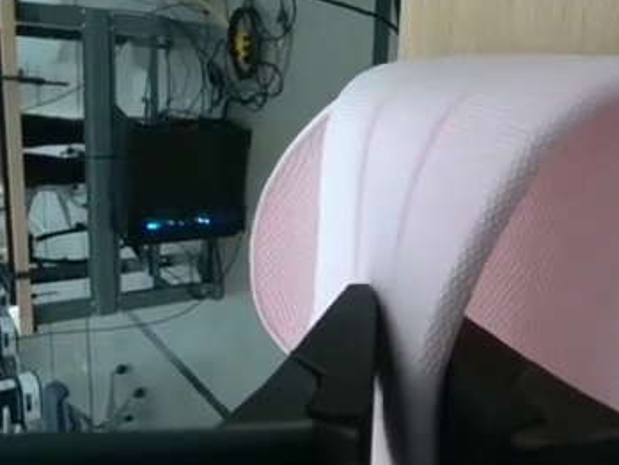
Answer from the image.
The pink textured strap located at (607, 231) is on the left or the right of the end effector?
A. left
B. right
B.
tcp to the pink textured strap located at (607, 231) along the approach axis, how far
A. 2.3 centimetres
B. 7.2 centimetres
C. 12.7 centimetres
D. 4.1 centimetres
A.
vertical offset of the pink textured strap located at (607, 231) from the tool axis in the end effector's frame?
Up: 0.9 centimetres.
